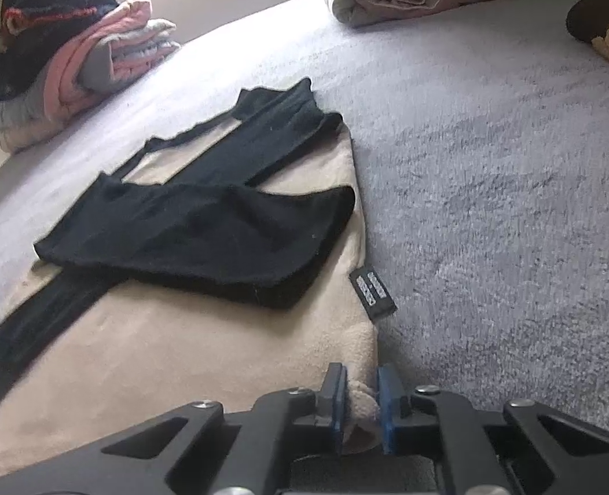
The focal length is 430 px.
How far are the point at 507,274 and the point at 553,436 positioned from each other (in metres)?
0.12

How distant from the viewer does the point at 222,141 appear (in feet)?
1.44

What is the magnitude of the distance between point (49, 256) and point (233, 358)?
30.8 centimetres

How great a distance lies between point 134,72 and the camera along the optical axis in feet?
4.19

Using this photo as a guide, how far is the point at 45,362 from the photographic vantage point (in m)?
0.28

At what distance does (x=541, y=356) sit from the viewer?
0.14 metres

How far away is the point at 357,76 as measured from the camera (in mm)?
452

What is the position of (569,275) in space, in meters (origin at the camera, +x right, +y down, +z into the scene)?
(0.117, 0.012, 0.164)

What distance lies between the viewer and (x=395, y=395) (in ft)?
0.32

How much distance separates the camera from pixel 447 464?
0.06m

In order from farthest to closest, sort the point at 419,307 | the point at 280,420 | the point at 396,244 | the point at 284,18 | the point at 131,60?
the point at 131,60
the point at 284,18
the point at 396,244
the point at 419,307
the point at 280,420

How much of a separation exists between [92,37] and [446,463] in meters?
1.47

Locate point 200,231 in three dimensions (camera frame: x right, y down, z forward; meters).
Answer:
(-0.077, -0.012, 0.310)

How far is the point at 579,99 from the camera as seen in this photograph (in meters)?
0.27

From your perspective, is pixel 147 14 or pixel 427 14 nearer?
pixel 427 14

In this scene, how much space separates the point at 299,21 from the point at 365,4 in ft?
1.08

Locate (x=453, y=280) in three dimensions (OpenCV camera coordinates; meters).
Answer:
(0.069, 0.015, 0.191)

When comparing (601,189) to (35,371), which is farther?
(35,371)

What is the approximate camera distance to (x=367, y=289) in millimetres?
199

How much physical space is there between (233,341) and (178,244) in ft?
0.39

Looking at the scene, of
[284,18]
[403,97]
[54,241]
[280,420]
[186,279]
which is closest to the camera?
[280,420]

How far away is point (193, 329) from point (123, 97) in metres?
1.10

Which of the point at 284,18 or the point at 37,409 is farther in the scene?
the point at 284,18
